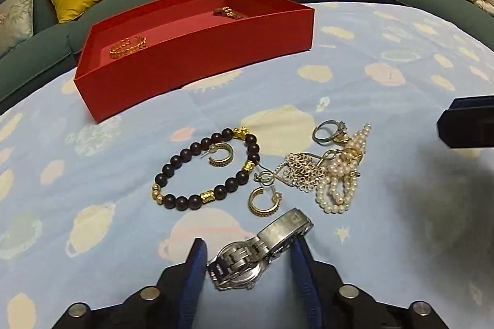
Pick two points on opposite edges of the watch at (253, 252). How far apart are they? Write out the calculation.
Physical size ≈ 5.5 cm
Opposite edges: (217, 288), (297, 209)
Size in pixels = √((297 - 217)² + (288 - 209)²) = 112 px
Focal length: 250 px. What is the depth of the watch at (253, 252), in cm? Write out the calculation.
Distance = focal length · physical size / size in pixels = 250 · 5.5 / 112 = 12.3 cm
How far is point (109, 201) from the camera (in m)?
0.149
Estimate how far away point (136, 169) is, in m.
0.163
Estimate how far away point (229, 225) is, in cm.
13.5
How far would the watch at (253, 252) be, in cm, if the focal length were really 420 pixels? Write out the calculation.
Distance = focal length · physical size / size in pixels = 420 · 5.5 / 112 = 20.6 cm
